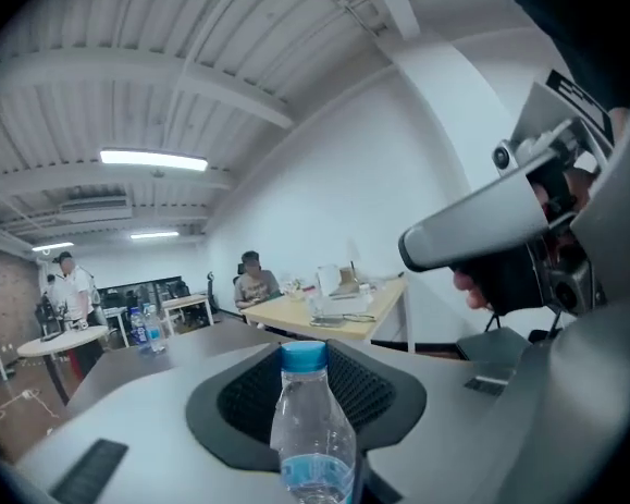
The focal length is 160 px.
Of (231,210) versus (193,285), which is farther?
(193,285)

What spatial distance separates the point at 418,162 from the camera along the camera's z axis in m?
1.208

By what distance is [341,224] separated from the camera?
174.4 cm

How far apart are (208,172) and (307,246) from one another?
7.885 ft

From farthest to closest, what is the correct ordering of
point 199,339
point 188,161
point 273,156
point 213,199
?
1. point 213,199
2. point 273,156
3. point 188,161
4. point 199,339

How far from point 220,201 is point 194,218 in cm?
107.2

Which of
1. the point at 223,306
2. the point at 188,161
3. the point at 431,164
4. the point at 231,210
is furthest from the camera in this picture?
the point at 223,306

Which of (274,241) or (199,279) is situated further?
(199,279)

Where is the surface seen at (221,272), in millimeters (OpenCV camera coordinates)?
(-2515, 550, 3994)

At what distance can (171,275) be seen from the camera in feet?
12.956

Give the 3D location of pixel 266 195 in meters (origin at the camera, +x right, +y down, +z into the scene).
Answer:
(-0.772, -0.910, 2.475)

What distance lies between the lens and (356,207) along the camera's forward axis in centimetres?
161.4

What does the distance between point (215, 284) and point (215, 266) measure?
2.122 ft

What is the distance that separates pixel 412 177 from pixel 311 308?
4.470 feet

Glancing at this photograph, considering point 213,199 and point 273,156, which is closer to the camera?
point 273,156

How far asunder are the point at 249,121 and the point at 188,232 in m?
4.214

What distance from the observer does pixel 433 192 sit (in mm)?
1175

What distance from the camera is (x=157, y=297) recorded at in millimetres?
3647

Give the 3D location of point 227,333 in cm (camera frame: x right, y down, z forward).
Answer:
(-43.4, 41.1, 70.4)

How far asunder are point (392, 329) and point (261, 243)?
225.5 cm

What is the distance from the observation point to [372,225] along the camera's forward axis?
1.532m

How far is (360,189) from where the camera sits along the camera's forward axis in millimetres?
1565

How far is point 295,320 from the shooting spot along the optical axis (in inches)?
30.64
